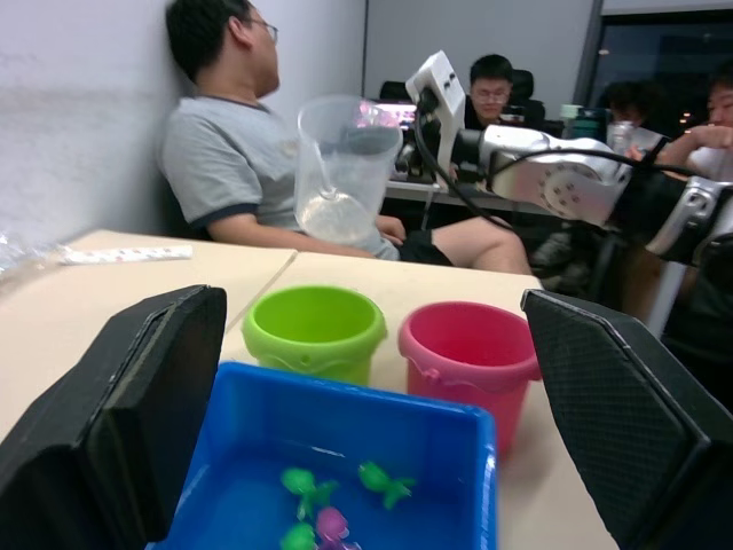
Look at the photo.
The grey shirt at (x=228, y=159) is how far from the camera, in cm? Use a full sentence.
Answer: The distance between the lens and the grey shirt at (x=228, y=159) is 91 centimetres.
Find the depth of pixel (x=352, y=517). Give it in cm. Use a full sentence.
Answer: Seen from the camera, pixel (x=352, y=517) lies at a depth of 29 centimetres.
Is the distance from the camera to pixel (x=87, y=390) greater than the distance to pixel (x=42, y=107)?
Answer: no
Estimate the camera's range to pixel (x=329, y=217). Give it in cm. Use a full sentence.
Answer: From the look of it, pixel (x=329, y=217) is 47 centimetres from the camera.
